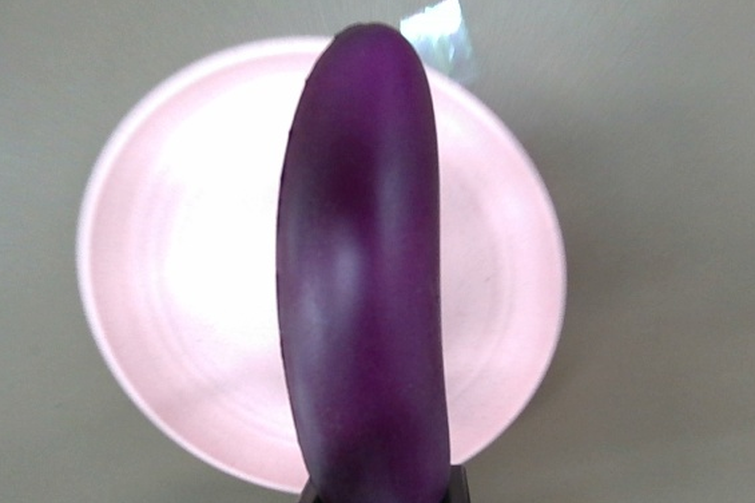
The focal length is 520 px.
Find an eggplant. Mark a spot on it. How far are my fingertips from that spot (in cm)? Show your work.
Where the fingertips would meet: at (388, 493), depth ~ 16.4 cm
Eggplant: at (358, 214), depth ~ 9.0 cm
Ahead = object depth - fingertip depth = 9.0 - 16.4 = -7.4 cm
Right of the fingertips ~ 0.0 cm
Down from the fingertips ~ -7.7 cm
Total distance = sqrt(ahead**2 + right**2 + down**2) = sqrt((-7.4)**2 + 0.0**2 + (-7.7)**2) = 10.7 cm
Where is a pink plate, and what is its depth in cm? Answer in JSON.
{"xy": [181, 198], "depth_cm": 21.4}
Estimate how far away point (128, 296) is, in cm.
22.2
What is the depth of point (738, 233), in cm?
23.5
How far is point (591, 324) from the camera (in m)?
0.25
